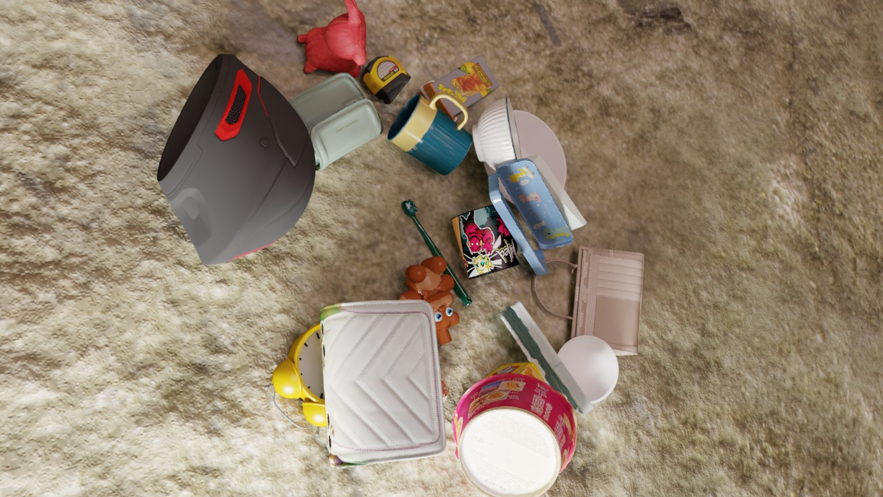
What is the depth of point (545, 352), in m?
0.95
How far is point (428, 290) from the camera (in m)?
0.90
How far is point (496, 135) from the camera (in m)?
0.95
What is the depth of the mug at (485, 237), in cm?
99.7
